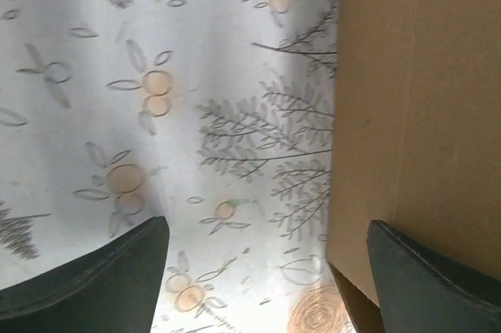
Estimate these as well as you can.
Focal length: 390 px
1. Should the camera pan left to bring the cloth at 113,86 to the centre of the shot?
Yes.
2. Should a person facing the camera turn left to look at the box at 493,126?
Yes.
